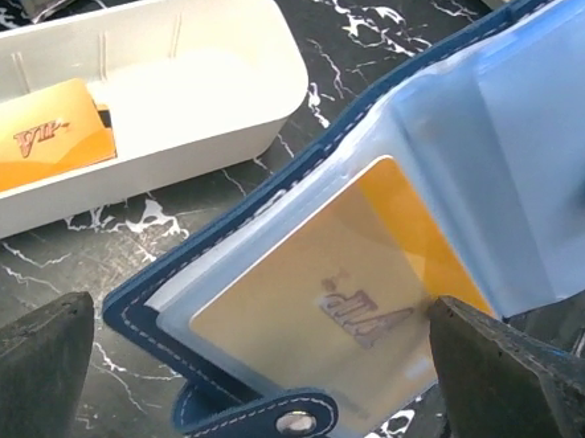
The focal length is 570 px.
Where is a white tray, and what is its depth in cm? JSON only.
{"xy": [185, 56], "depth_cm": 43.7}
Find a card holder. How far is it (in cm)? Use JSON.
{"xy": [502, 121], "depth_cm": 11.1}
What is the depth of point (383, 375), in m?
0.14
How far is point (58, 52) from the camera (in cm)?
36.9
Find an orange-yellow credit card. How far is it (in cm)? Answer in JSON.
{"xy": [318, 320], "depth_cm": 12.8}
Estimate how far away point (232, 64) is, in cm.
45.0
